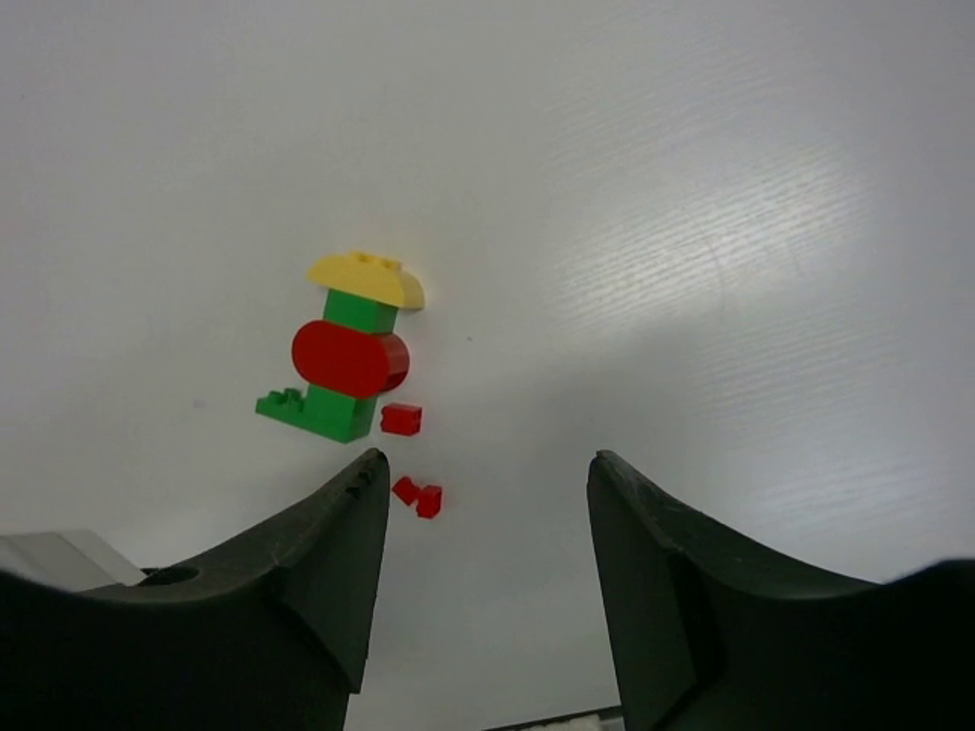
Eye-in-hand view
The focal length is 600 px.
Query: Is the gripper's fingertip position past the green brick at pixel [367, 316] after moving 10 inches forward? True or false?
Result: True.
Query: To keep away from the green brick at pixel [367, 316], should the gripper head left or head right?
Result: Right.
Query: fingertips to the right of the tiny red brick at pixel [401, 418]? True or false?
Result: True.
